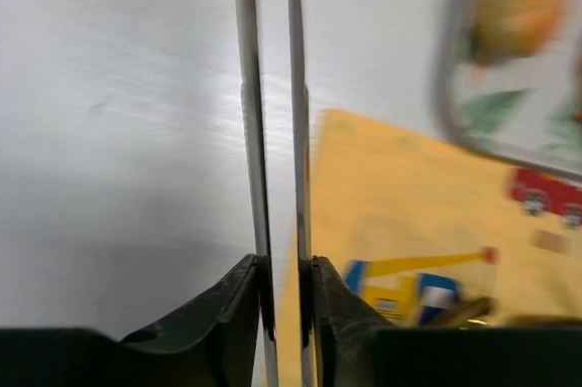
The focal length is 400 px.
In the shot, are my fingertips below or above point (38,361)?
above
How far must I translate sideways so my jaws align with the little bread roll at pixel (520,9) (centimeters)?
right by 14
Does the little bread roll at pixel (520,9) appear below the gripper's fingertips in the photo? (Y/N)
N
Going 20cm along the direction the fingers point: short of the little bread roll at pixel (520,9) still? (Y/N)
N
